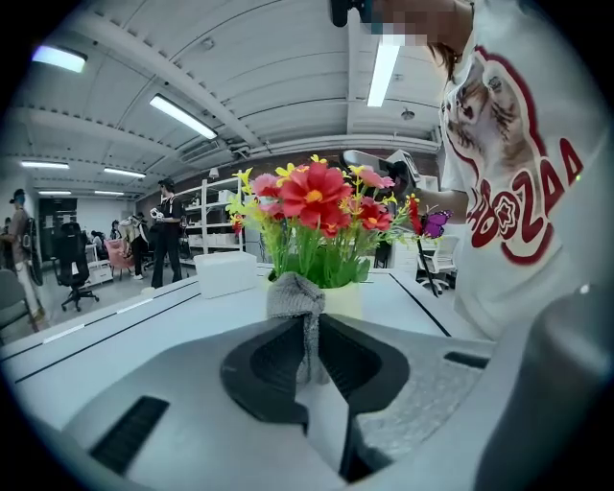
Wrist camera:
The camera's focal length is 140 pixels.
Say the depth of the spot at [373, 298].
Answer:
approx. 0.25 m
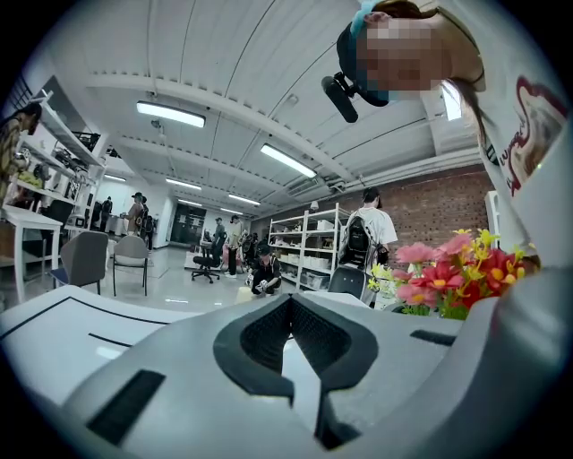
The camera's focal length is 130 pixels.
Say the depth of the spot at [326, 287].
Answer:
approx. 2.75 m
